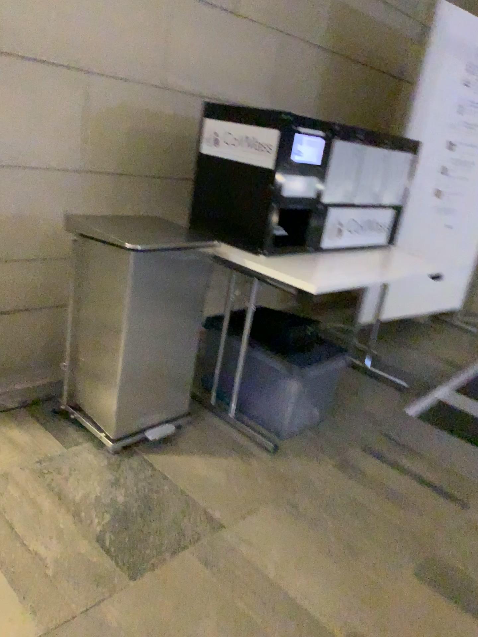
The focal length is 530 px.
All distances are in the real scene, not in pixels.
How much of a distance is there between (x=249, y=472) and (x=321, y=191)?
1093 millimetres

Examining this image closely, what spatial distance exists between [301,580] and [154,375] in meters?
0.81

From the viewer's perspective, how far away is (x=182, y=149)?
2570 mm

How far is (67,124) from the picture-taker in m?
2.12

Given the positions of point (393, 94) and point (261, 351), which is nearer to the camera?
point (261, 351)

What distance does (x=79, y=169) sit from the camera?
2.22m

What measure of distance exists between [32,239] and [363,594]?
178cm

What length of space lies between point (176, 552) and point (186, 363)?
0.71 metres

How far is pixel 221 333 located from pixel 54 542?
3.71ft

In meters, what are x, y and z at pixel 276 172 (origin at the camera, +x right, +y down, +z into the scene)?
(0.14, -0.50, 1.89)

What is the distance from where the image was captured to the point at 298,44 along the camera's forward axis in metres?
2.84

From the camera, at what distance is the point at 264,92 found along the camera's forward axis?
2.79 m

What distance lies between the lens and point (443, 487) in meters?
2.02

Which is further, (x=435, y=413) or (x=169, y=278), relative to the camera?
(x=435, y=413)

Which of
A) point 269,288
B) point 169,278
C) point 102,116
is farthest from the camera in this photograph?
point 269,288

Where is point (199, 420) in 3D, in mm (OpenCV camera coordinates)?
(-164, 460, 2225)

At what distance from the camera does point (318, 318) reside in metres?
3.75

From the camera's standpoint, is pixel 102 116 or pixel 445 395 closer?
pixel 102 116

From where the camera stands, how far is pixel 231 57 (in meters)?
2.58

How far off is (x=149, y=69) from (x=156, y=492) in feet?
5.71

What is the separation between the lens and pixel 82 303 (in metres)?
2.02

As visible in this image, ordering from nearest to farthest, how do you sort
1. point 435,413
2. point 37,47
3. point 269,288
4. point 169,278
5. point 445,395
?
point 169,278
point 37,47
point 435,413
point 445,395
point 269,288

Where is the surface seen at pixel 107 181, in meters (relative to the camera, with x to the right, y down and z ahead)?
(-0.58, -0.58, 2.33)
